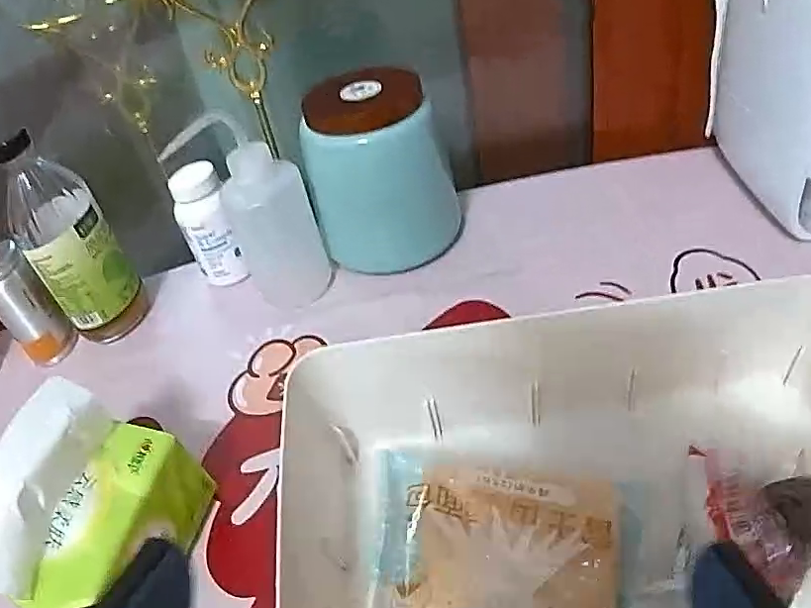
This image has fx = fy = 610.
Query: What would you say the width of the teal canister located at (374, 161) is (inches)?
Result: 4.0 inches
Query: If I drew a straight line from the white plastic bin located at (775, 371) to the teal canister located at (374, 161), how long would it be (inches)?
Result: 11.8 inches
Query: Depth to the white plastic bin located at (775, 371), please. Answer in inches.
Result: 13.7 inches
